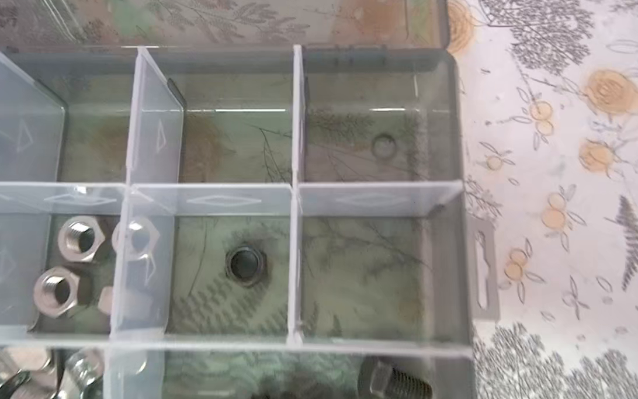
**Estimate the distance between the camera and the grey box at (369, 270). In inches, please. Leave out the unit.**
8.6

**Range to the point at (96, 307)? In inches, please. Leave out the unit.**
8.4

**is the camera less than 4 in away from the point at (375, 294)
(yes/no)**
no

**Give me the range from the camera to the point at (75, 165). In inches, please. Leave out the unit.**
9.3

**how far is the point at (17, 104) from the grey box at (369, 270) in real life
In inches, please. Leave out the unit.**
8.0

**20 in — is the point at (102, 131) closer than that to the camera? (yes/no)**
yes

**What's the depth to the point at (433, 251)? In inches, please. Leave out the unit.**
8.2

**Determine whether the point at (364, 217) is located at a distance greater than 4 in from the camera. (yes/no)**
yes

